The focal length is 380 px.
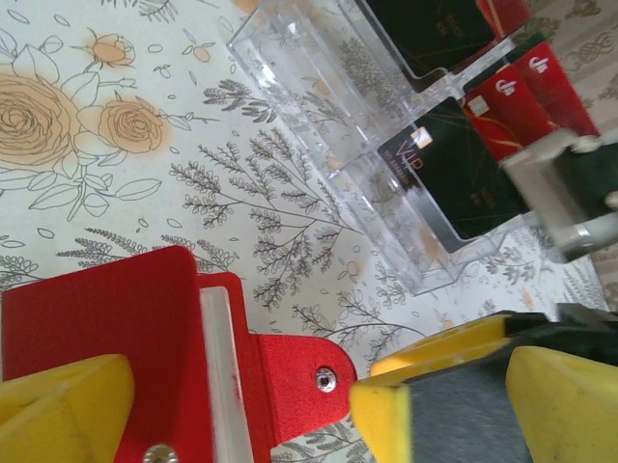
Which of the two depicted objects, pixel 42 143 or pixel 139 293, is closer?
pixel 139 293

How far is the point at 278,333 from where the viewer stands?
0.183 meters

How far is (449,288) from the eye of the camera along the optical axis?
281 millimetres

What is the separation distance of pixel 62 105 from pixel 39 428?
136mm

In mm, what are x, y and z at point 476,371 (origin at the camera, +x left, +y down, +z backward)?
(-45, 39, -103)

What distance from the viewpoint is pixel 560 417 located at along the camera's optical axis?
0.075 metres

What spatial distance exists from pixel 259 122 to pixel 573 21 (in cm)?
60.7

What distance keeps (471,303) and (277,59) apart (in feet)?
0.749

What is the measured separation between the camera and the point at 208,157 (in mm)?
189

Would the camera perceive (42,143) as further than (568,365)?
Yes

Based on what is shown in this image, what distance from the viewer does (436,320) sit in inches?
10.22

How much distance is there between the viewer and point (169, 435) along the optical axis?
9.1cm

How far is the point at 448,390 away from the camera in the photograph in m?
0.106

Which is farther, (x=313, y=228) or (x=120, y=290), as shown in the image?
(x=313, y=228)

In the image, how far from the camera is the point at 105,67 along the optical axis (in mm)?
170

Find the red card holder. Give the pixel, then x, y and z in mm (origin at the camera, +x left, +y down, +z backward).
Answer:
(107, 318), at (54, 23, -99)

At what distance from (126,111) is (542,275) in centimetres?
40.4

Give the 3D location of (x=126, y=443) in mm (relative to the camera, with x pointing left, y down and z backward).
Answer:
(46, 52, -91)

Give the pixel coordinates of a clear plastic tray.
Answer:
(309, 87)
